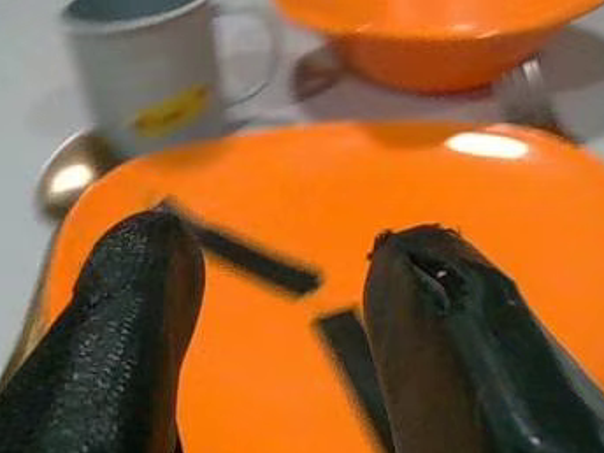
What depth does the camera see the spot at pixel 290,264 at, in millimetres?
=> 309 mm
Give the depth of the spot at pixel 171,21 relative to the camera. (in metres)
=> 0.346 m
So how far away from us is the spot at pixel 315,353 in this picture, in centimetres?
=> 26.6 cm
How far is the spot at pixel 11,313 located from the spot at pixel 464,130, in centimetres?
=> 23.1 cm
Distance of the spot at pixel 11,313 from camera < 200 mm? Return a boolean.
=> false
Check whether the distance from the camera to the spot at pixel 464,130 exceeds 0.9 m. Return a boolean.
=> false
